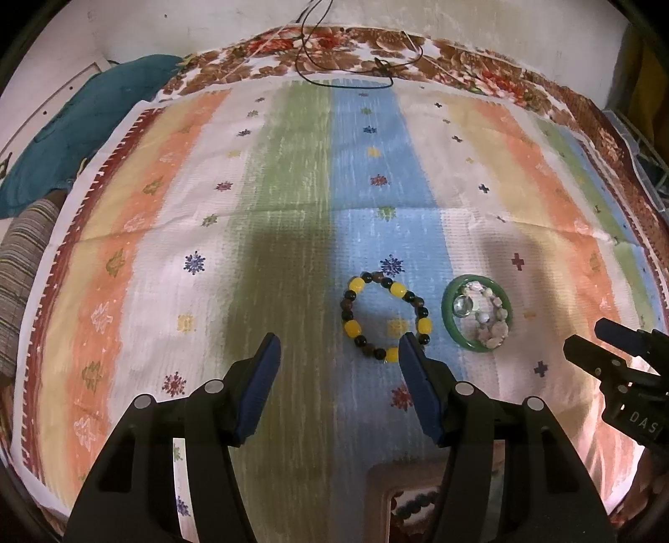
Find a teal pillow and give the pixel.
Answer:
(84, 125)

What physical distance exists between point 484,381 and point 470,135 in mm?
382

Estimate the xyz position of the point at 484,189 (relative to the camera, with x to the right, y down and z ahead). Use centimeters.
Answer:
(18.9, -11.2, 28.3)

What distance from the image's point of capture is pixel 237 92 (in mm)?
409

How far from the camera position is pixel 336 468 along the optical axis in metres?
0.150

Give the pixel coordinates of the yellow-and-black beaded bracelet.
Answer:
[387, 315]

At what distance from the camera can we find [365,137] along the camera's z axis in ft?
1.070

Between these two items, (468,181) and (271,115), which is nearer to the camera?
(468,181)

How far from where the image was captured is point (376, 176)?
28.7cm

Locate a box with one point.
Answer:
(402,493)

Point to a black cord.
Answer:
(347,79)

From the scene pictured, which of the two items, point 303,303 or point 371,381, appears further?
point 303,303

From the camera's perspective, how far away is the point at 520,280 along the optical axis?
222 millimetres

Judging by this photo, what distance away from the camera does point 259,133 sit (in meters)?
0.329

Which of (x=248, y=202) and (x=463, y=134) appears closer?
(x=248, y=202)

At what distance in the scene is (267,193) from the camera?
0.273m

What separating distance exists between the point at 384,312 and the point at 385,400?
0.074m

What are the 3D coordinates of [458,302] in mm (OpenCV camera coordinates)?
(108, 24, 214)

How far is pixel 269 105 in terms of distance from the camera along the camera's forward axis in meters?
0.371

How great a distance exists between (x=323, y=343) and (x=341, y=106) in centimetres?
38.2

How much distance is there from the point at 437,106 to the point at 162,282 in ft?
1.724
